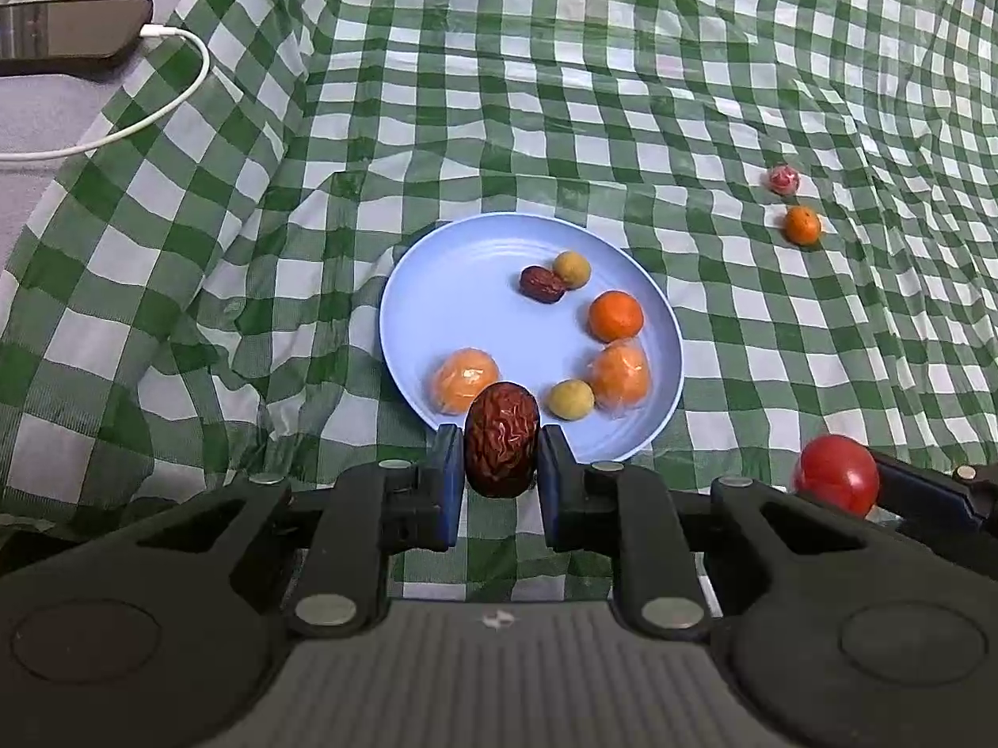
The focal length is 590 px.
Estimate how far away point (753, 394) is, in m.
0.39
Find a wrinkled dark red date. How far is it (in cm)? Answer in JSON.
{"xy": [503, 439], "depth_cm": 13.9}
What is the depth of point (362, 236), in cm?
41.6
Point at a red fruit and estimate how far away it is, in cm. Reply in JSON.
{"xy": [836, 472], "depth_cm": 15.4}
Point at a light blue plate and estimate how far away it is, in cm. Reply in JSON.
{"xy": [458, 289], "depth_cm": 40.1}
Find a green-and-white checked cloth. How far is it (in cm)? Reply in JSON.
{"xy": [679, 4], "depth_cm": 63.2}
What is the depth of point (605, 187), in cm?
48.5
